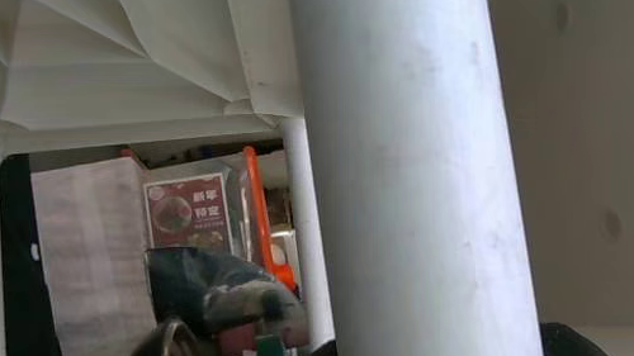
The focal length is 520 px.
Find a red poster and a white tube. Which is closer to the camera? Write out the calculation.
Red poster: pixel (187, 212), depth ~ 109.5 cm
White tube: pixel (440, 355), depth ~ 6.7 cm
Comparison: 6.7 < 109.5
Closer to the camera: white tube
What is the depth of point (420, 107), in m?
0.066
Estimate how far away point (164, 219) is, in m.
1.085
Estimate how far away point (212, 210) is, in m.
1.103
